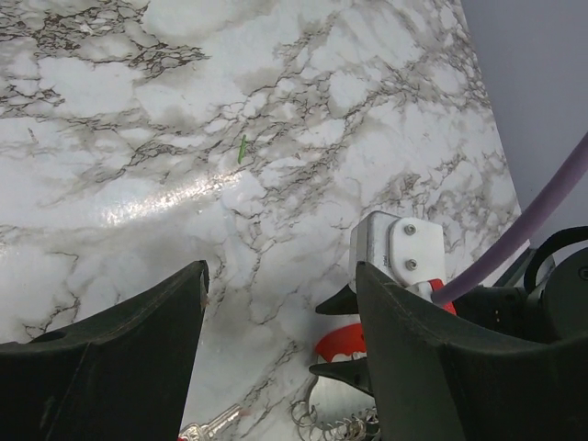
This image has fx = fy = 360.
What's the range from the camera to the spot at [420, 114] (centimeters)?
About 50.4 centimeters.
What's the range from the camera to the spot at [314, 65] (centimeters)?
About 38.6 centimeters.
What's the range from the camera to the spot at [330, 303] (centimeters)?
About 31.5 centimeters.
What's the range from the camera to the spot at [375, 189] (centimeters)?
About 42.0 centimeters.
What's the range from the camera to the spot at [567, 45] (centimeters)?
About 59.0 centimeters.
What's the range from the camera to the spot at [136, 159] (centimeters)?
About 25.9 centimeters.
